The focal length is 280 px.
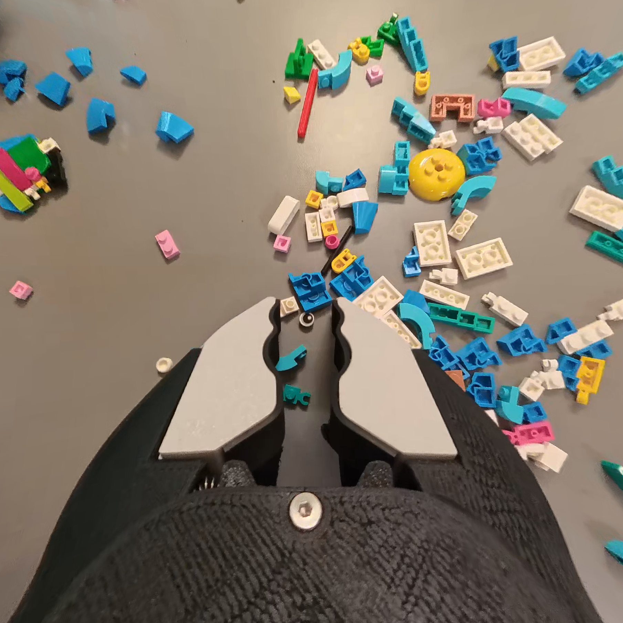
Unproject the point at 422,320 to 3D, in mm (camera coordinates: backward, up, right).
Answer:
(-139, -5, 56)

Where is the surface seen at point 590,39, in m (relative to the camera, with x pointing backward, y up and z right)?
(-0.175, 0.164, 0.169)

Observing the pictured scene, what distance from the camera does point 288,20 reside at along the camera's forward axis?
7.60 inches

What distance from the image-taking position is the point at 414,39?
17.6 centimetres

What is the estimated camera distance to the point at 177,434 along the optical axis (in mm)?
66

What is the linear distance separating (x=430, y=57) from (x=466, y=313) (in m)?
0.166

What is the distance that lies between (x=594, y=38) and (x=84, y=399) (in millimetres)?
366

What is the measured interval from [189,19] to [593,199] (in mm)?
280

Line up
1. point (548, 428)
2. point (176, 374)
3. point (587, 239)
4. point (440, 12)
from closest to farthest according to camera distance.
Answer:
point (176, 374), point (548, 428), point (587, 239), point (440, 12)

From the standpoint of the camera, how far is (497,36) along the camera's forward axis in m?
0.180

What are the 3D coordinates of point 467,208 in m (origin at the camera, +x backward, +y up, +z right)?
(-0.158, 0.057, 0.087)

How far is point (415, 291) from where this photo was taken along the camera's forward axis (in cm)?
14.6

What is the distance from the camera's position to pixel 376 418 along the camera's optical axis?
0.231 feet

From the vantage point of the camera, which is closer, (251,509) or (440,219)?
(251,509)

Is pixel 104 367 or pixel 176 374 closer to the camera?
pixel 176 374

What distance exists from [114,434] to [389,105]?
0.213m

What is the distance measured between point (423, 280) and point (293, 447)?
0.110 meters

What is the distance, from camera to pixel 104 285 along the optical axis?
6.40 inches

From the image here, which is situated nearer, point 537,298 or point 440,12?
point 537,298

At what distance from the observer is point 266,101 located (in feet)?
0.595

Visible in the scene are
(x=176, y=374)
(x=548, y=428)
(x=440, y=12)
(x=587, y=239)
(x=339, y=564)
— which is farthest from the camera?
(x=440, y=12)

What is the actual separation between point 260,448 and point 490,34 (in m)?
0.267

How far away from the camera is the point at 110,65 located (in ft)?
0.640
